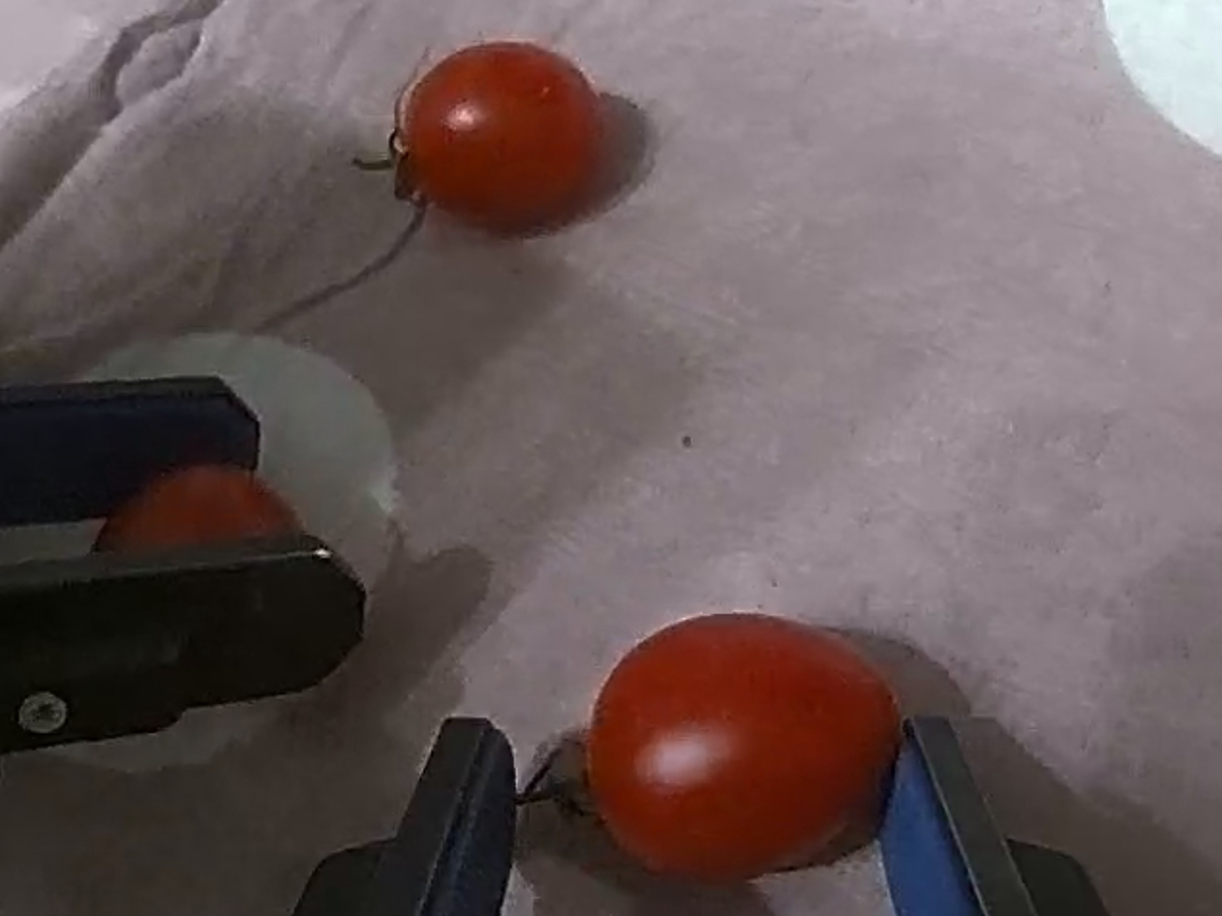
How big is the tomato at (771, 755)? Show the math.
Actual size ≈ 3.0 cm
Opposite edges: (592, 719), (886, 778)
Apparent size = sqrt((886 - 592)^2 + (778 - 719)^2) = 300 px
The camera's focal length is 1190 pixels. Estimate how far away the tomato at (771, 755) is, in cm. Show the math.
Distance from the camera = focal length * actual size / apparent size = 1190 * 3.0 / 300 = 11.9 cm
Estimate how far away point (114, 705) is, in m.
0.106
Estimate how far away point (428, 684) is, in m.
0.142
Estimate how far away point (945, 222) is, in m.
0.165
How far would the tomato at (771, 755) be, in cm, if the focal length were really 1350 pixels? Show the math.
Distance from the camera = focal length * actual size / apparent size = 1350 * 3.0 / 300 = 13.5 cm
